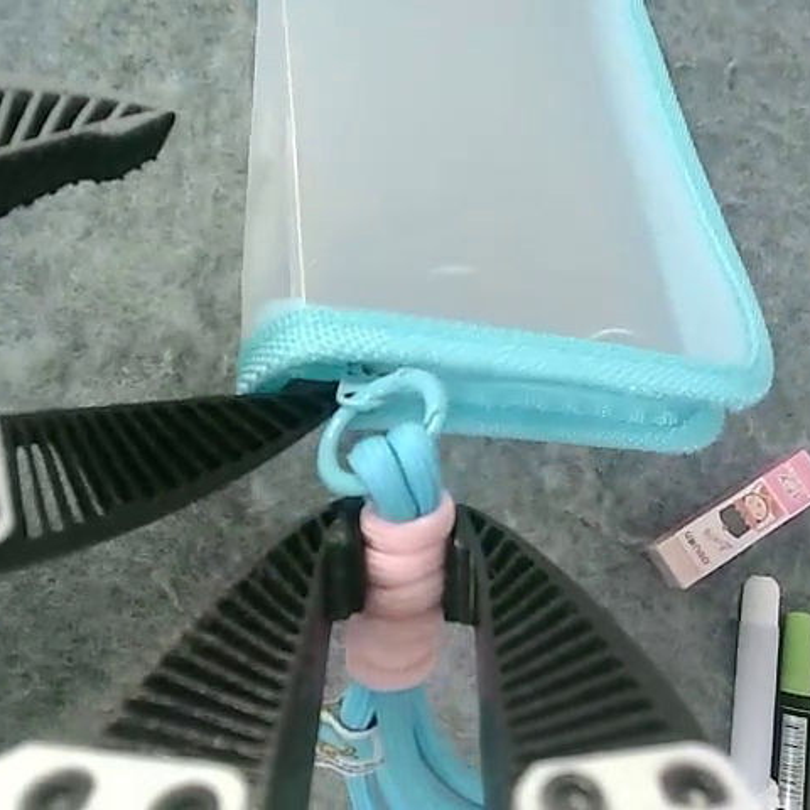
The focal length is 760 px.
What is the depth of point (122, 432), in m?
0.118
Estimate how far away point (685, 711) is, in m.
0.084
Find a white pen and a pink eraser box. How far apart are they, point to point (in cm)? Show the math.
White pen: at (756, 677), depth: about 24.1 cm
Pink eraser box: at (739, 518), depth: about 24.2 cm
Offset in the image plane: about 5.0 cm
Depth offset = 24.2 - 24.1 = 0.1 cm
Distance = sqrt(offset in the image plane^2 + depth offset^2) = sqrt(5.0^2 + 0.1^2) = 5.0 cm
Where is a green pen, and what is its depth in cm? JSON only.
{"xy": [795, 677], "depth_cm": 24.5}
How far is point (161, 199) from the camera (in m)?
0.254
